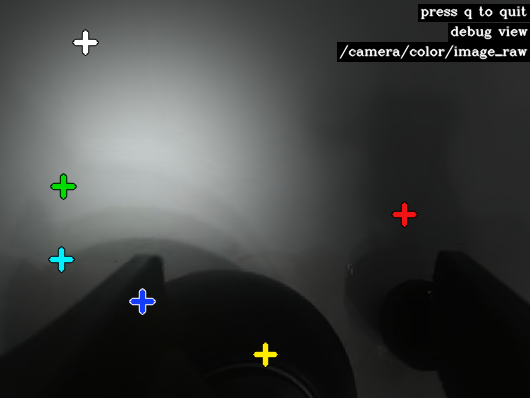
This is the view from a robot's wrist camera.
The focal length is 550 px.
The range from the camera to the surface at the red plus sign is 38.4 cm.
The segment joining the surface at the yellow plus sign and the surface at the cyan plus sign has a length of 13.8 cm.
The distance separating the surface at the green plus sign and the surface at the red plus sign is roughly 22.0 cm.
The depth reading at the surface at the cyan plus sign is 32.9 cm.
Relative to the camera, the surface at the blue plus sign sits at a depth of 10.6 cm.
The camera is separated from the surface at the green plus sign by 33.0 cm.
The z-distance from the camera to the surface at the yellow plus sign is 26.4 cm.
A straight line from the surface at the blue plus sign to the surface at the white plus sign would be 26.7 cm long.
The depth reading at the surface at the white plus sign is 33.3 cm.
